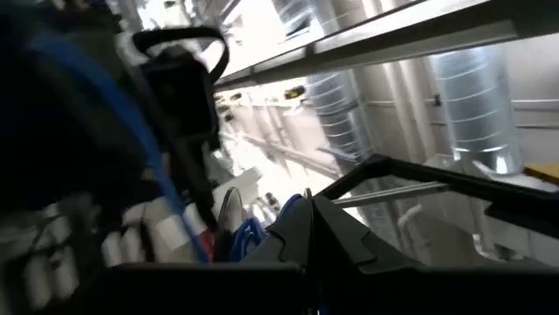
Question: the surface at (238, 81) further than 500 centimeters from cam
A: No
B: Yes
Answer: A

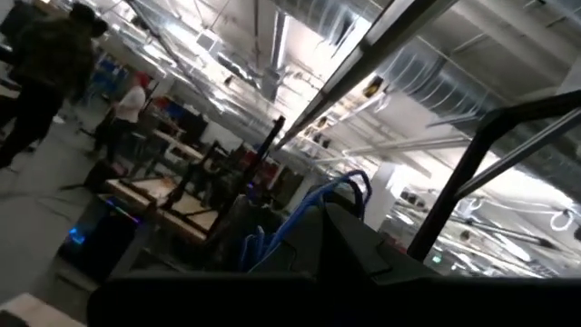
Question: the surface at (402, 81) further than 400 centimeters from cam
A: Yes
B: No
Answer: B

